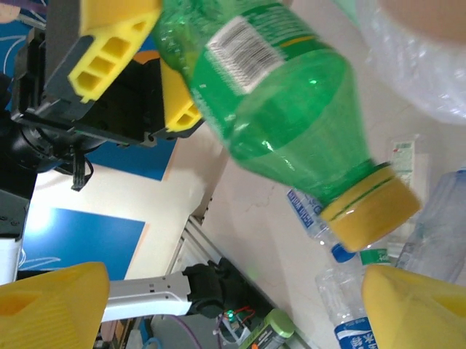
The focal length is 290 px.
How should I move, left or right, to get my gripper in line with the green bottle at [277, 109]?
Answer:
Right.
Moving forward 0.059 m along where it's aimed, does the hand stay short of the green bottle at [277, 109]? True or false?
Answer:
False.
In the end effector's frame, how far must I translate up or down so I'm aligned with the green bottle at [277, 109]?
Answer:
0.048 m up.
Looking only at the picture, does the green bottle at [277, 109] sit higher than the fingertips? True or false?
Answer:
True.
